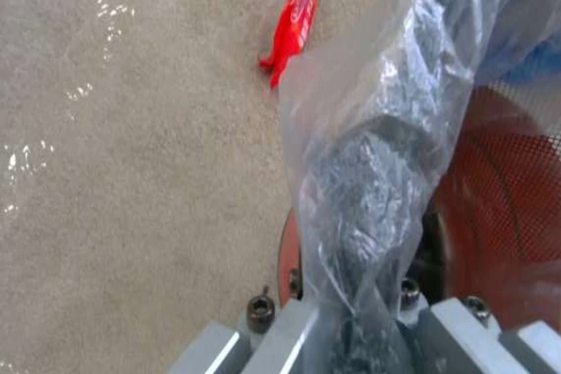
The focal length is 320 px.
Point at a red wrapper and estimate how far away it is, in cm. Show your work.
Position in the image: (294, 22)
Opposite edges: (277, 23), (307, 37)
Span in pixels = √((307 − 277)² + (37 − 23)²) = 33 px
Real span ≈ 4.9 cm
Distance from the camera = focal length × real span / span in pixels = 320 × 4.9 / 33 = 47.5 cm
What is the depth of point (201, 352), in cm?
7.9
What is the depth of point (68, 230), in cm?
34.2
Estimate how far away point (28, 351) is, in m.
0.309
